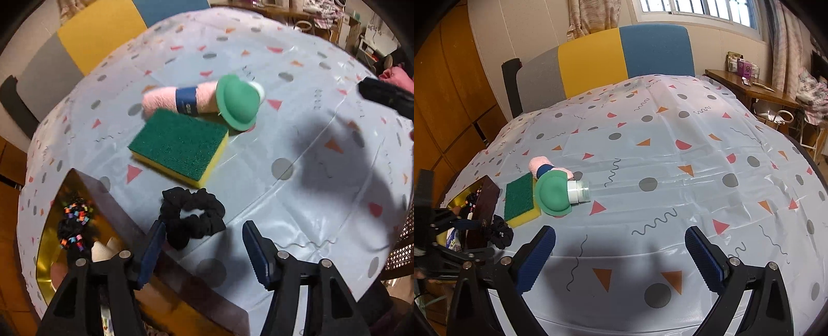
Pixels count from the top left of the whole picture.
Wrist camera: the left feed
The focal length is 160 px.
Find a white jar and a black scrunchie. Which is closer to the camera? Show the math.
White jar: pixel (259, 89), depth ≈ 17.1 cm
Black scrunchie: pixel (192, 219), depth ≈ 14.1 cm
Compare the depths: 14.1 < 17.1
Closer: black scrunchie
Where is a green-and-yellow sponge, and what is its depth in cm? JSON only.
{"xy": [179, 144], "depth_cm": 16.3}
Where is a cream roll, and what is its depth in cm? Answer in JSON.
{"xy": [103, 249], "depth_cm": 12.7}
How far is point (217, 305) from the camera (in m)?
0.12
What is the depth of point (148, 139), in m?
0.17
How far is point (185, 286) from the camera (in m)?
0.14
